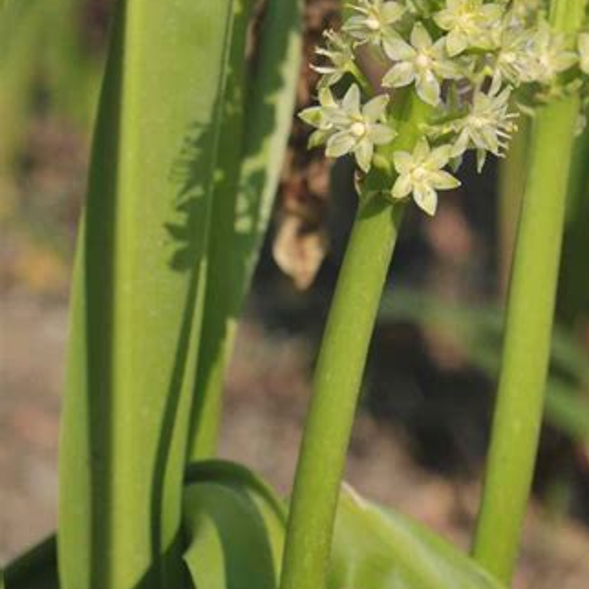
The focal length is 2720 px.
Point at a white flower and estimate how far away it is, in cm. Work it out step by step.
Location: (350, 125)
Edge pixels: (304, 110), (394, 138)
Apparent size = √((394 − 304)² + (138 − 110)²) = 94 px
Actual size ≈ 2.4 cm
Depth = focal length × actual size ÷ apparent size = 2720 × 2.4 ÷ 94 = 69.4 cm
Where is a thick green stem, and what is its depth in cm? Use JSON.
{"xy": [529, 322], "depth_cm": 77.0}
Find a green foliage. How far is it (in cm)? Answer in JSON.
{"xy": [156, 174], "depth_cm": 77.2}
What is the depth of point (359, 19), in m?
0.690
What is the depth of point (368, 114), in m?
0.688
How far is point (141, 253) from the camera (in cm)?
77.1
